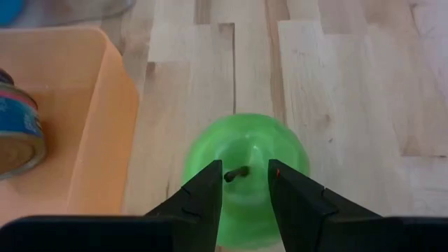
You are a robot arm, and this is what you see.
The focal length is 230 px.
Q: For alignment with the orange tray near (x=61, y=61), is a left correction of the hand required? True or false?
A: true
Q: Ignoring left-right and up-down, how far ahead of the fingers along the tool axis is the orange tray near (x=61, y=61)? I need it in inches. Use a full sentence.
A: Along the gripper's pointing direction, the orange tray near (x=61, y=61) lies ahead of the fingertips by 4.0 in.
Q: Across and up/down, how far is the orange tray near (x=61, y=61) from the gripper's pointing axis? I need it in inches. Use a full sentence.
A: To line the gripper up with the orange tray near (x=61, y=61) in its own frame, it should move 5.9 in left and 1.7 in up.
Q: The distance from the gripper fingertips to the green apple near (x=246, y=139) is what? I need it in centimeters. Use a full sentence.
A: The Euclidean distance from the gripper fingertips to the green apple near (x=246, y=139) is 1.7 cm.
